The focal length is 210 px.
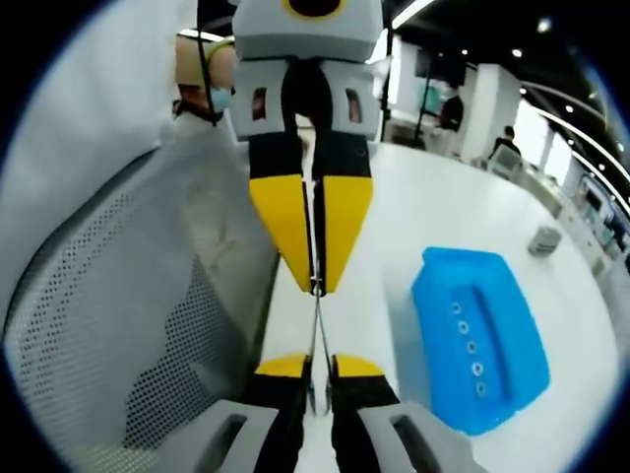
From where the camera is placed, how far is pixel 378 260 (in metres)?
0.238

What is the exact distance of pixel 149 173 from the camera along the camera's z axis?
12.2 centimetres

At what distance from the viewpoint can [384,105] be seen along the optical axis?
0.719m

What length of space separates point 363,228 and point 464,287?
155 mm

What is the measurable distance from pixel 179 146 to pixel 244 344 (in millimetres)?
202

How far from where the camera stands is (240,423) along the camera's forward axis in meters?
0.046

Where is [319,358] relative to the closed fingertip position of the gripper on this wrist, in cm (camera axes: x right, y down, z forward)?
(-0.3, 2.4, 3.0)

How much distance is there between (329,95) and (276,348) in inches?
7.03

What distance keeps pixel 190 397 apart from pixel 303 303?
0.140 m

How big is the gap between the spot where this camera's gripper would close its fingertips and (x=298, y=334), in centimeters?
5.0

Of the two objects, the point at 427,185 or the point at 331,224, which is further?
the point at 427,185

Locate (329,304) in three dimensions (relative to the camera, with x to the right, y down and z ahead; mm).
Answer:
(11, 48, 194)

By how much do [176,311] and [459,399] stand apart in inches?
9.10

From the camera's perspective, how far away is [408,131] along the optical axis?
204.6 cm

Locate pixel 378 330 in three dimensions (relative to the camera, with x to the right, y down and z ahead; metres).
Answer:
(0.055, 0.070, 0.175)

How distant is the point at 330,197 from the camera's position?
0.260ft

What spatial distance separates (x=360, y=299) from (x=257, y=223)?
0.464 feet

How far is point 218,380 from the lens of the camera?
0.146 metres

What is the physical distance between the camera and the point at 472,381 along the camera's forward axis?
0.414 feet

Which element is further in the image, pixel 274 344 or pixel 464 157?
pixel 464 157

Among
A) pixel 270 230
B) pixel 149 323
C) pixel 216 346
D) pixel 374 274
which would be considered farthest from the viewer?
pixel 374 274

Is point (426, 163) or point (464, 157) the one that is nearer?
point (426, 163)

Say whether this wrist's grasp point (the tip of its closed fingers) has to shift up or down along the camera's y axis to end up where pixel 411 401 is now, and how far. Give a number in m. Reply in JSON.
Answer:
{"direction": "down", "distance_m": 0.060}

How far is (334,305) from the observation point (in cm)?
19.3

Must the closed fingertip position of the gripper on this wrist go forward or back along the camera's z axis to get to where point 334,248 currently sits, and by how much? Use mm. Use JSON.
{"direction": "back", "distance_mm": 47}

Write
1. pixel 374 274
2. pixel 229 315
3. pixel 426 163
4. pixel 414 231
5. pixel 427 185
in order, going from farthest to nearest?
pixel 426 163, pixel 427 185, pixel 414 231, pixel 374 274, pixel 229 315

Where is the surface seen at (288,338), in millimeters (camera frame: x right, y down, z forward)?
(-25, 73, 167)
